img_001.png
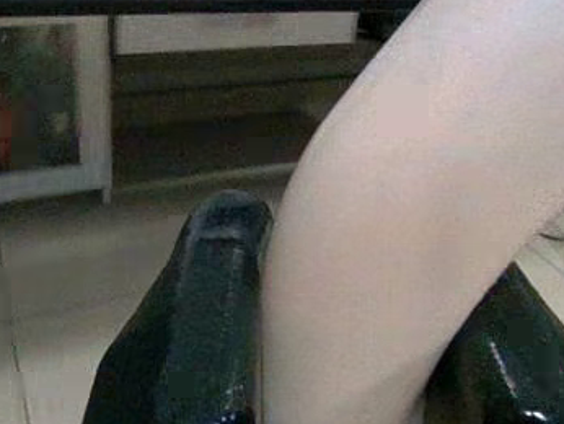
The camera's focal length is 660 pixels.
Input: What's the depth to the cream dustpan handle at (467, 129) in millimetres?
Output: Estimated at 58 millimetres.
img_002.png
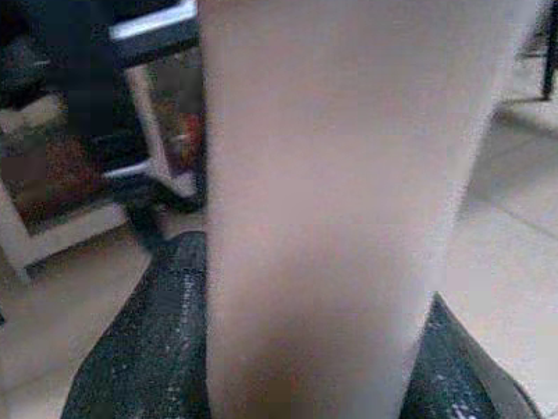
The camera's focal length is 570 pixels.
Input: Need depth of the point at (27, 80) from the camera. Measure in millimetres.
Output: It's about 330 millimetres away.
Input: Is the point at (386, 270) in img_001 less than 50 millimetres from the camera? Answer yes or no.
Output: No
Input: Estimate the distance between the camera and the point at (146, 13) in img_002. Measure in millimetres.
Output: About 425 millimetres from the camera.
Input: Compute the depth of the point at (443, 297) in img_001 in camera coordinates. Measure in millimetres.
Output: Somewhere near 64 millimetres.
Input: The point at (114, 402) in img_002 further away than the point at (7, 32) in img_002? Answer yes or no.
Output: No
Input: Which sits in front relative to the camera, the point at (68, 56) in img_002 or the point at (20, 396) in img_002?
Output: Looks like the point at (68, 56) in img_002.
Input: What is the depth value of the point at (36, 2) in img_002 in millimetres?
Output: Close to 285 millimetres.
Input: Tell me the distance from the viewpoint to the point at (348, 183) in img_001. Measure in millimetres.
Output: It's 62 millimetres away.
